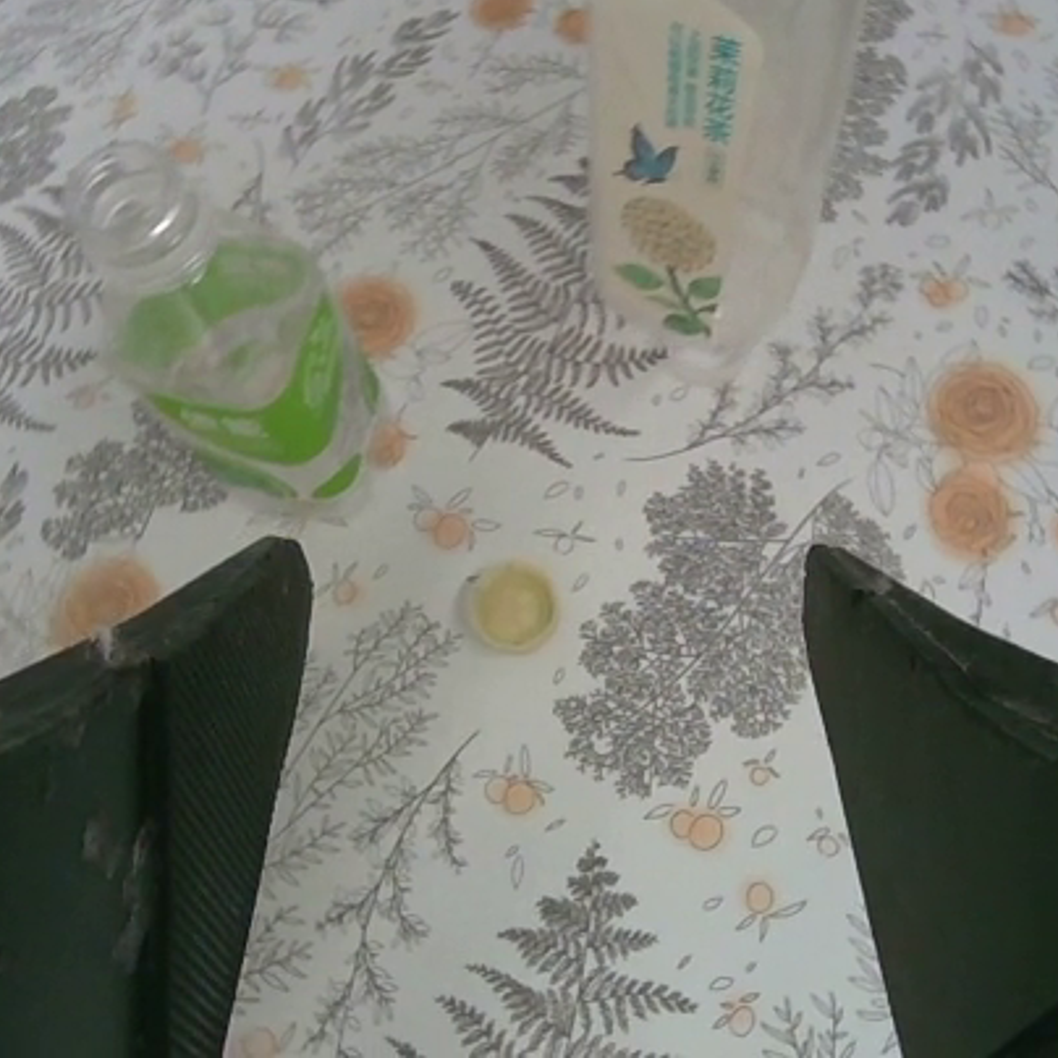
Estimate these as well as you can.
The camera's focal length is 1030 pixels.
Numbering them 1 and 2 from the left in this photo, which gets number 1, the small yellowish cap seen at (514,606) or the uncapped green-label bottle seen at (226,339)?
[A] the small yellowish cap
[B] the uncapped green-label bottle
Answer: [B] the uncapped green-label bottle
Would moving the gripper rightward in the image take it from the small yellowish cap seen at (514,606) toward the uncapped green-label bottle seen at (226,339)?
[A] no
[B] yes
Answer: [A] no
